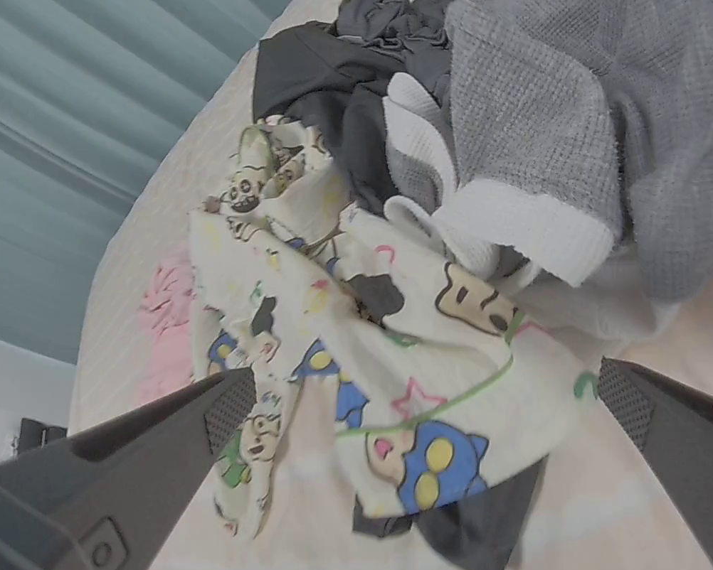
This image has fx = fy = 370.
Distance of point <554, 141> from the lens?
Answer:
114 mm.
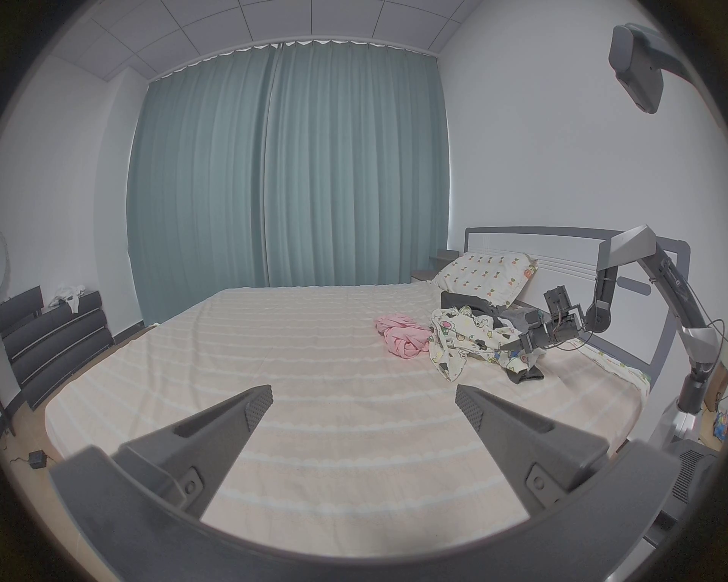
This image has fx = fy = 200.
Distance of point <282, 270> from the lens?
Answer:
1605 mm.
